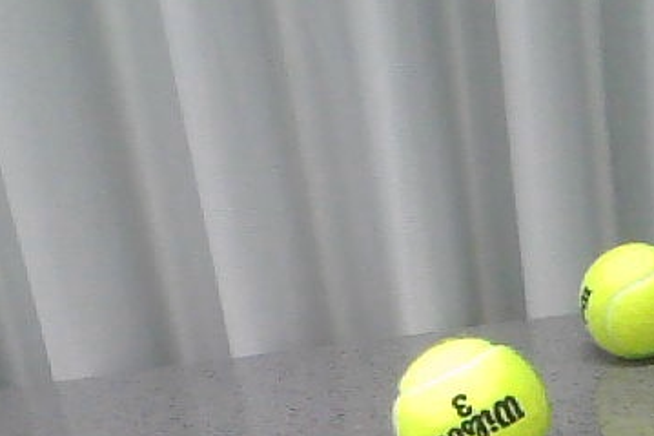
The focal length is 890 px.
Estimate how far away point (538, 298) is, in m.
0.66
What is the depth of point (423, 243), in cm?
65.3
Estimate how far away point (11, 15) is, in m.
0.62
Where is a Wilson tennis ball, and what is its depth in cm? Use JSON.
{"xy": [472, 411], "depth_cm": 36.4}
